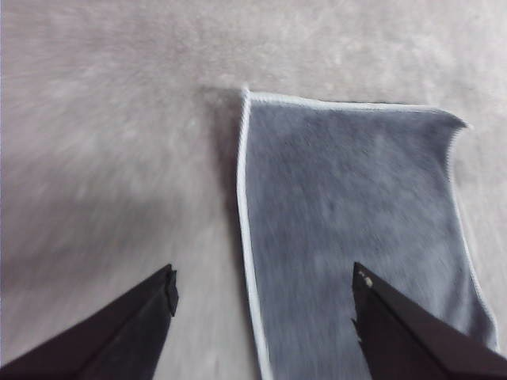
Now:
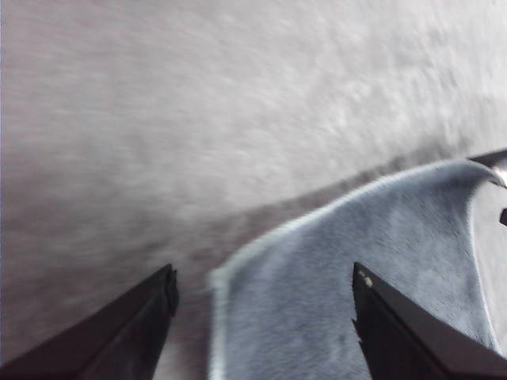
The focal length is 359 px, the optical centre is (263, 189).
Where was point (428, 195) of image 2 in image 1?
[409, 136]
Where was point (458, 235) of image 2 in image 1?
[437, 176]
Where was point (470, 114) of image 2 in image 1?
[452, 93]
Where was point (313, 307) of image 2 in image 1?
[309, 175]
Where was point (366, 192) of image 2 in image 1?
[354, 110]
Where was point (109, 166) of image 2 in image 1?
[179, 34]
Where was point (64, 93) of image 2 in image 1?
out of view
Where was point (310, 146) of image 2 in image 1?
[313, 69]
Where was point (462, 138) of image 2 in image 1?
[444, 108]
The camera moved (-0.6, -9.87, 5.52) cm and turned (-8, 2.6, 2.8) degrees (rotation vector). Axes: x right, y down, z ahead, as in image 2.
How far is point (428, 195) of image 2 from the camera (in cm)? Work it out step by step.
In image 1: (409, 136)
Lens distortion: small
With the camera's turn undone = (409, 136) rotated by (8, -2.6, -2.8) degrees = (391, 78)
Shift in y = 78 - 195 = -117 px
Pixels from centre = 78 - 189 = -111 px
Depth = (focal length × move down - pixels from centre × move ahead) / shift = (359 × (-9.87) - (-111) × 5.52) / (-117) = (-3543.33 - (-612.72)) / (-117) = -2930.61 / (-117) = 25.0 cm
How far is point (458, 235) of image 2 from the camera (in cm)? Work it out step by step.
In image 1: (437, 176)
Lens distortion: small
With the camera's turn undone = (437, 176) rotated by (8, -2.6, -2.8) degrees = (418, 118)
Shift in y = 118 - 235 = -117 px
Pixels from centre = 118 - 189 = -71 px
Depth = (focal length × move down - pixels from centre × move ahead) / shift = (359 × (-9.87) - (-71) × 5.52) / (-117) = (-3543.33 - (-391.92)) / (-117) = -3151.41 / (-117) = 26.9 cm
